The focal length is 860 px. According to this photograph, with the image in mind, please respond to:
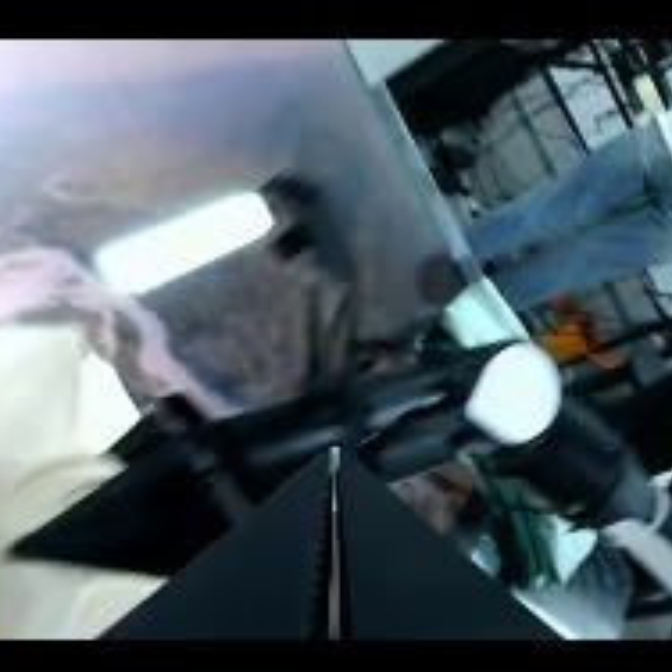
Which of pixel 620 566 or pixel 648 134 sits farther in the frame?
pixel 648 134

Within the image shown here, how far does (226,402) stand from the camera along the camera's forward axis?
741 millimetres

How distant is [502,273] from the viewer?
2481mm

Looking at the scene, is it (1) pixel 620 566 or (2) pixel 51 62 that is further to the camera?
(1) pixel 620 566

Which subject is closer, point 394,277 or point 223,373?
point 223,373

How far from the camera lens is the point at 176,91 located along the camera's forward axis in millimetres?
841

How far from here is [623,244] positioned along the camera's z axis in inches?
89.08

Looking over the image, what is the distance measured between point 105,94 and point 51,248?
180 mm

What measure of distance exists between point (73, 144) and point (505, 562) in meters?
0.653

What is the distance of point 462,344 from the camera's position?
94.2cm

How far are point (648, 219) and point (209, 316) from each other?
1.727 m

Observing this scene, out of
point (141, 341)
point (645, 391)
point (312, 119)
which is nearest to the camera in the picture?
point (141, 341)

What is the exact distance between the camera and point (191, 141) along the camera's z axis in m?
0.832

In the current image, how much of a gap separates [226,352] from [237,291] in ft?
0.227

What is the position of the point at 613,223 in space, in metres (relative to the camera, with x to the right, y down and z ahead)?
(0.725, -0.295, 2.258)

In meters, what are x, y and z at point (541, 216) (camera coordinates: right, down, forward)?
(0.554, -0.323, 2.328)

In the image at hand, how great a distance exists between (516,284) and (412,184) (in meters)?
1.352

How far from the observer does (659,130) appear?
206.9 cm

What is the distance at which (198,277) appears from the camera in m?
0.770

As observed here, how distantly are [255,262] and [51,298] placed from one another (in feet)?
0.807

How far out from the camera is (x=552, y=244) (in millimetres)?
2370

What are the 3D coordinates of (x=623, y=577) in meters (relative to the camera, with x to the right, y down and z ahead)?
(0.419, 0.352, 1.244)

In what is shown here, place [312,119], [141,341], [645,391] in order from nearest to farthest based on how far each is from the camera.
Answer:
1. [141,341]
2. [312,119]
3. [645,391]
